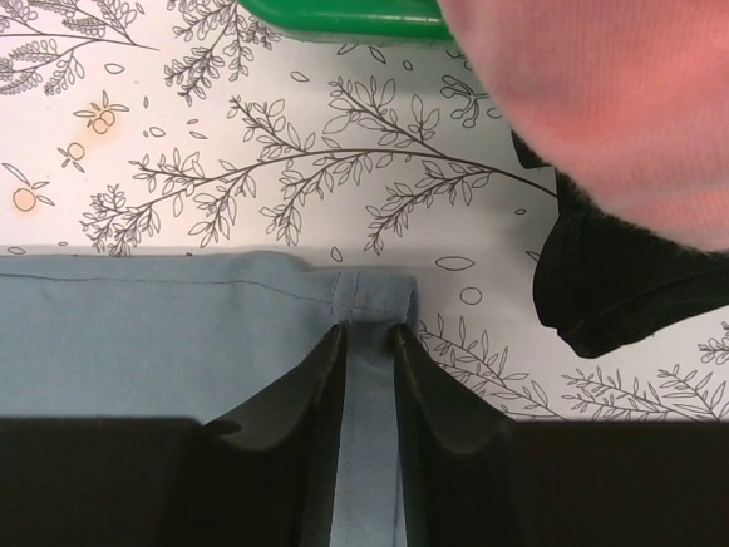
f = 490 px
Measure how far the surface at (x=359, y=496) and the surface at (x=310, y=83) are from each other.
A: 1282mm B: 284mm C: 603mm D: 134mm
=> D
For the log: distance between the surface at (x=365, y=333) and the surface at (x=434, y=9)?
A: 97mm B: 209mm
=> A
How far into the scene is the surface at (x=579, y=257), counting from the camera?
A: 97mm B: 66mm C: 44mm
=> A
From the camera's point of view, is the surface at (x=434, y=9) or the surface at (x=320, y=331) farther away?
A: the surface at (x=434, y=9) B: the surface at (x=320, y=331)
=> B
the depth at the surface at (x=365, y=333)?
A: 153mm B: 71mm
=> A
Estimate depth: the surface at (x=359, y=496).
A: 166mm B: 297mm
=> A
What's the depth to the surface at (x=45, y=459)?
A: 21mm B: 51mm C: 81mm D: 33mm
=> D
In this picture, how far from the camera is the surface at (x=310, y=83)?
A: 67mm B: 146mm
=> B
